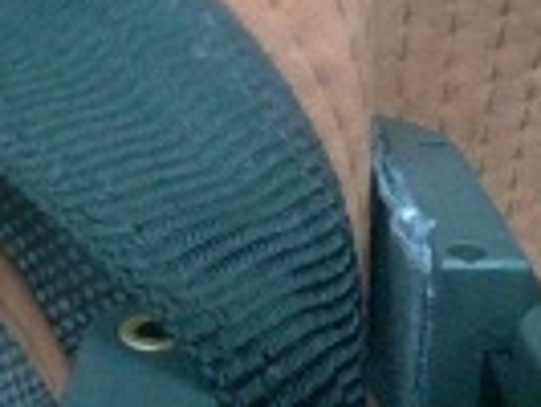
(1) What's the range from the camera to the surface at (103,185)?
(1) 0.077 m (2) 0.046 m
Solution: (1)
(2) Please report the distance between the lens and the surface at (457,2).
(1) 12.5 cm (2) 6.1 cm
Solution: (1)
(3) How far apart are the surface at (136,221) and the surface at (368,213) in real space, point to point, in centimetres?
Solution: 2.6 cm
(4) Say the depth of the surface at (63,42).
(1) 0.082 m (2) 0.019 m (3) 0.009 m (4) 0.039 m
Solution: (1)
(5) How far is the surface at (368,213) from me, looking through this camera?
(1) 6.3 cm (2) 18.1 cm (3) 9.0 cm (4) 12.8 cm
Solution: (3)
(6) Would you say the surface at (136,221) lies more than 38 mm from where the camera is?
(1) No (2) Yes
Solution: (2)
